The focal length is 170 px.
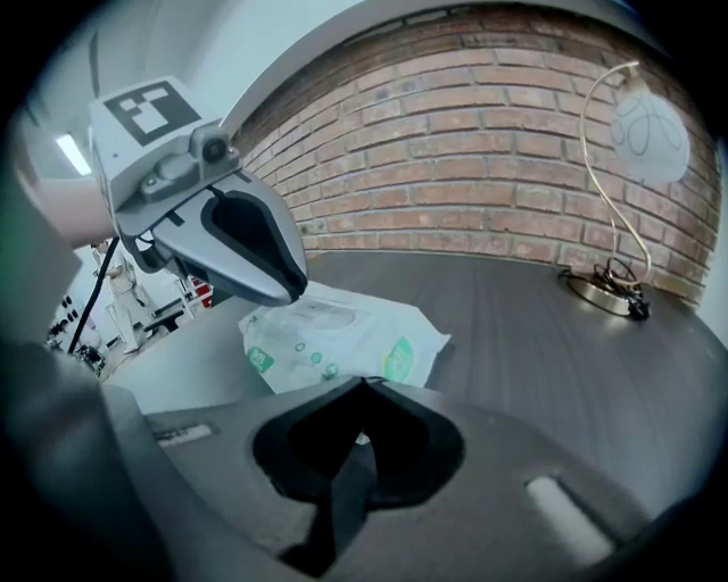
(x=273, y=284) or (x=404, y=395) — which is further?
(x=273, y=284)

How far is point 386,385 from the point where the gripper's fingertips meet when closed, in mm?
23

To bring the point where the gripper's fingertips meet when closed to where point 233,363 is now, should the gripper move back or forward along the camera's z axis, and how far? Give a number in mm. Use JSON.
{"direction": "forward", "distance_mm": 68}

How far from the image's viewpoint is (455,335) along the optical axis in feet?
0.572

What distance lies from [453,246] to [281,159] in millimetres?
718

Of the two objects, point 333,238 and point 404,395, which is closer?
point 404,395

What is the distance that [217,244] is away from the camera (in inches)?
3.33

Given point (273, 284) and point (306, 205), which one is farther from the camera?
point (306, 205)

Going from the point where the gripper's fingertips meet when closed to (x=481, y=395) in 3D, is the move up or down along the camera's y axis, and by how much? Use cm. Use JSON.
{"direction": "down", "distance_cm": 3.1}

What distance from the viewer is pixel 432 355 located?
12.9 centimetres

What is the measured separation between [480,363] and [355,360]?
0.388 feet

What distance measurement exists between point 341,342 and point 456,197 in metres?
0.424

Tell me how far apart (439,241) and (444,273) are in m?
0.148

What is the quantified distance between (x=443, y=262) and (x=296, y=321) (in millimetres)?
351

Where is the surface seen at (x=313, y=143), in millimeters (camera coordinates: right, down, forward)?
(-180, -497, 464)

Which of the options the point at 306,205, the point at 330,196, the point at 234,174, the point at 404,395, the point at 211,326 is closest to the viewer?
the point at 404,395

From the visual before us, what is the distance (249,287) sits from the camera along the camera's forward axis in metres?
0.094

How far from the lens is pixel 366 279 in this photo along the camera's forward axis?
1.129ft

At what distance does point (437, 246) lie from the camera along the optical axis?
0.435 meters

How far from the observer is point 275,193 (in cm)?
12.8

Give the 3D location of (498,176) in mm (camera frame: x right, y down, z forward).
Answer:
(296, -255, 286)

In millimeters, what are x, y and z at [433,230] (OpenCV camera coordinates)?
(177, -159, 422)

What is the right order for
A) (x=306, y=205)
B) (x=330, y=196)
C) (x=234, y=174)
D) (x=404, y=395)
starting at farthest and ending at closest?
(x=306, y=205), (x=330, y=196), (x=234, y=174), (x=404, y=395)

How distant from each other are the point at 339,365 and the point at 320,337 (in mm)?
26

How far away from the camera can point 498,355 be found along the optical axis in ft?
0.454

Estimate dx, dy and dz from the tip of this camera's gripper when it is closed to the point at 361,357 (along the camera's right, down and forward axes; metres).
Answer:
(0.003, -0.006, 0.008)

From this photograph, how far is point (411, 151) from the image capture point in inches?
13.99
